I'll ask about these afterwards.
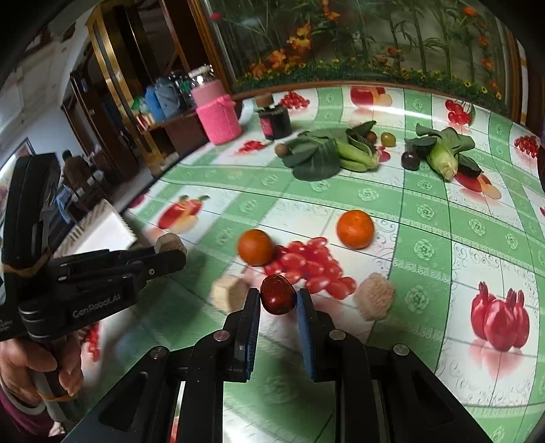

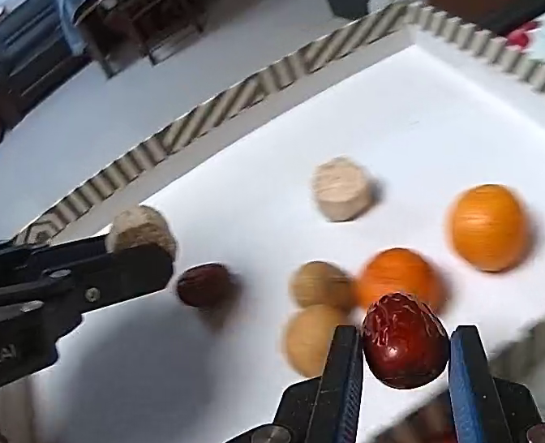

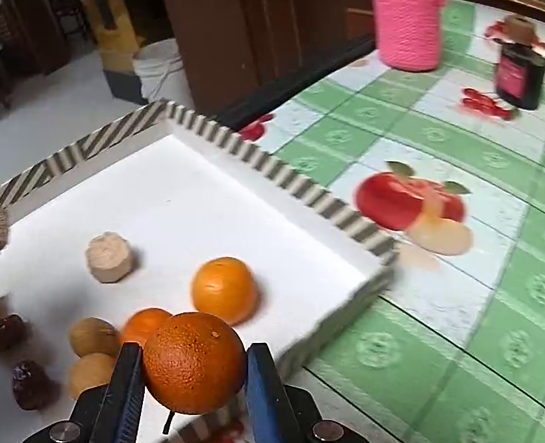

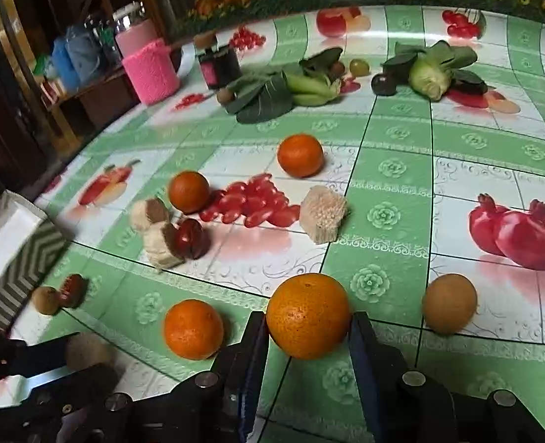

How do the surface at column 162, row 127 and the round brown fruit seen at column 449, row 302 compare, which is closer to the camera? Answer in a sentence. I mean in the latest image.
The round brown fruit seen at column 449, row 302 is the nearer one.
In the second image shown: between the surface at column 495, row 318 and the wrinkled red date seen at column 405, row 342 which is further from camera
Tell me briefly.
The surface at column 495, row 318.
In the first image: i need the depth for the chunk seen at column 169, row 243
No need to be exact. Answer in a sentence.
I'd say 17 cm.
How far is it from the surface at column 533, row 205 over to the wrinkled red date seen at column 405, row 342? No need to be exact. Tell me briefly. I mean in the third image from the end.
Estimated: 13 cm.
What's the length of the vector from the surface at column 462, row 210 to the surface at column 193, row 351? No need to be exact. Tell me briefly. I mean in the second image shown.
Just about 14 cm.
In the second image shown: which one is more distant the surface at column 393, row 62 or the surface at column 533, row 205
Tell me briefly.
Farther: the surface at column 393, row 62
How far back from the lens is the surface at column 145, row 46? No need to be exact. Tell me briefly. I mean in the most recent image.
Maybe 41 cm.
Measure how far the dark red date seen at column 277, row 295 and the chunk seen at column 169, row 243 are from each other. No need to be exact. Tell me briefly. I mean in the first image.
Estimated: 11 cm.
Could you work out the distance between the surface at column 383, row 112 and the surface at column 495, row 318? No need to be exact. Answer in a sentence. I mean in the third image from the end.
It's about 15 cm.
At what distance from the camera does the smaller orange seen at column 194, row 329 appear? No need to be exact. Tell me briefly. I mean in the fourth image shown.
Maybe 13 cm.
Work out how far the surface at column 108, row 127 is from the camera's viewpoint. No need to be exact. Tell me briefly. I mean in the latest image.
48 cm, roughly.
